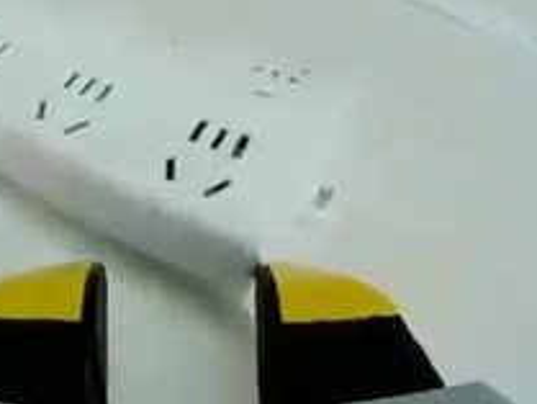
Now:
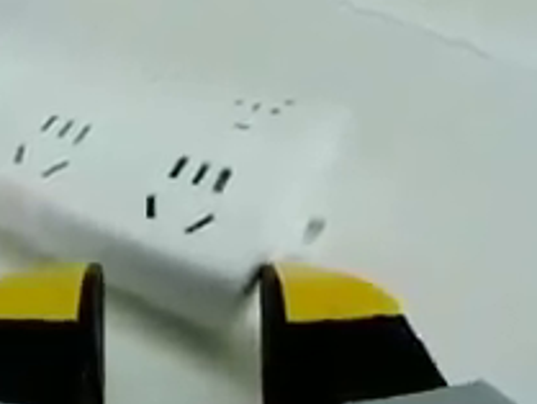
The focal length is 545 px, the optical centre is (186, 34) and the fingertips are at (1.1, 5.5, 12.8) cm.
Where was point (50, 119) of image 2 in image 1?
[72, 76]
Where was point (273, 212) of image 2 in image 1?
[289, 179]
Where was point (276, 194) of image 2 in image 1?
[293, 162]
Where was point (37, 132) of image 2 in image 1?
[59, 89]
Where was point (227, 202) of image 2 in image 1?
[244, 167]
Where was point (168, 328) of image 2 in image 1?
[183, 288]
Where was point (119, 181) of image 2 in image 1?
[139, 142]
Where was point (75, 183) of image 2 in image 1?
[96, 142]
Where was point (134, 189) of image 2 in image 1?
[155, 150]
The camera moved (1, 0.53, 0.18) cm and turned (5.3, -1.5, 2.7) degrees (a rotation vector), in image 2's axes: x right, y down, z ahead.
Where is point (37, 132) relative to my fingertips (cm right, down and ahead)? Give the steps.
Same point in image 1: (59, 89)
Lens distortion: too large to triangulate
Depth ≈ 16.7 cm
Right of the camera ≈ -4.7 cm
Down from the camera ≈ 3.1 cm
From the fingertips = (right, down, depth) - fingertips = (-4.7, 3.1, 16.7) - (1.1, 5.5, 12.8) = (-5.8, -2.4, 3.9) cm
Between the fingers? no
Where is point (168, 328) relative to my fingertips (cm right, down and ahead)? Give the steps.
Same point in image 1: (183, 288)
Lens distortion: large, but it has little effect on this depth
Without the rotation = (183, 288) rotated by (-5.3, 1.5, -2.7) degrees = (211, 352)
Disparity in x = 211 - 168 = 43 px
Pixels from centre = 211 - 186 = 25 px
Depth = (focal length × move right - pixels from centre × move ahead) / disparity = (545 × 1 - 25 × 0.18) / 43 = (545 - 4.5) / 43 = 540.5 / 43 = 12.6 cm
Right of the camera ≈ -0.5 cm
Down from the camera ≈ 7.6 cm
From the fingertips = (right, down, depth) - fingertips = (-0.5, 7.6, 12.6) - (1.1, 5.5, 12.8) = (-1.6, 2.1, -0.2) cm
Between the fingers? no
